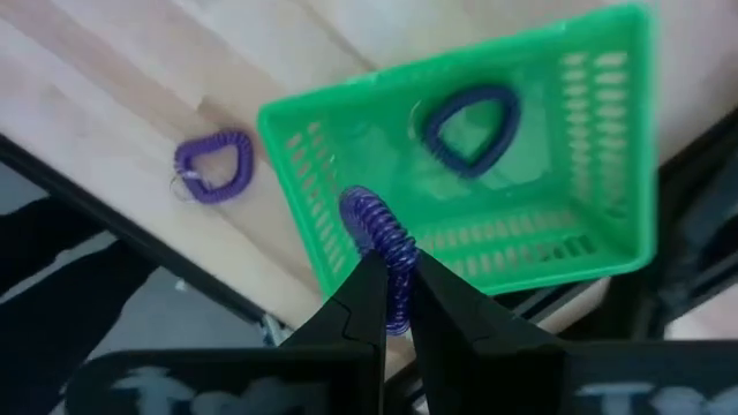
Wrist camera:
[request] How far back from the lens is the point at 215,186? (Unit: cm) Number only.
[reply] 23.5
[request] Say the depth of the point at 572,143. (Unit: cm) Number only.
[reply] 19.4
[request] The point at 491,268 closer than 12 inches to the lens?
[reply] Yes.
